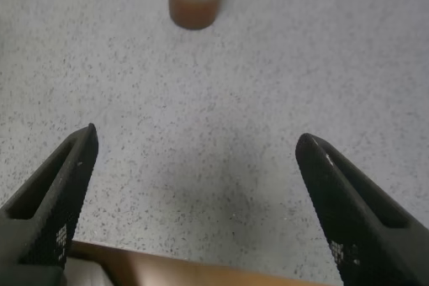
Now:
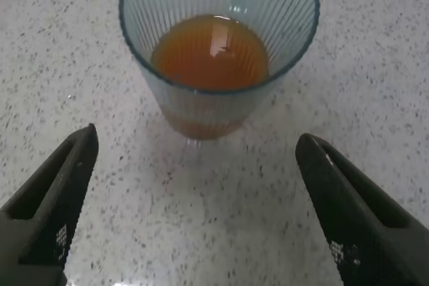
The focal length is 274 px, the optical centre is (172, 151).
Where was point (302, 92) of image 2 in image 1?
[243, 11]
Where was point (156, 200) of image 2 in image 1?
[168, 56]
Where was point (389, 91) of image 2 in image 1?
[286, 12]
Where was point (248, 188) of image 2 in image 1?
[216, 51]
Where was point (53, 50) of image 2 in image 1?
out of view
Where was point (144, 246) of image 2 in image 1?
[162, 76]
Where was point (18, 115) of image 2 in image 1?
[87, 18]
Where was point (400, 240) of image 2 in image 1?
on the gripper
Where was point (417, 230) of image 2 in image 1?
on the gripper
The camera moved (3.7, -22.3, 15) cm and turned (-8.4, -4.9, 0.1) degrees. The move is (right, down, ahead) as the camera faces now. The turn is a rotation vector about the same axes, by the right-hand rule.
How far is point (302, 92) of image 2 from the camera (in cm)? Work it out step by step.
In image 1: (243, 11)
Lens distortion: small
With the camera's turn undone = (243, 11) rotated by (8.4, 4.9, -0.1) degrees = (277, -49)
Shift in y = -49 - 92 = -141 px
Pixels from centre = -49 - 151 = -200 px
Depth = (focal length * move down - pixels from centre * move ahead) / shift = (274 * (-22.3) - (-200) * 15) / (-141) = (-6110.2 - (-3000)) / (-141) = -3110.2 / (-141) = 22.1 cm
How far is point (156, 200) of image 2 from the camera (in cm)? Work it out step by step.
In image 1: (168, 56)
Lens distortion: small
With the camera's turn undone = (168, 56) rotated by (8.4, 4.9, -0.1) degrees = (192, 8)
Shift in y = 8 - 200 = -192 px
Pixels from centre = 8 - 151 = -143 px
Depth = (focal length * move down - pixels from centre * move ahead) / shift = (274 * (-22.3) - (-143) * 15) / (-192) = (-6110.2 - (-2145)) / (-192) = -3965.2 / (-192) = 20.7 cm
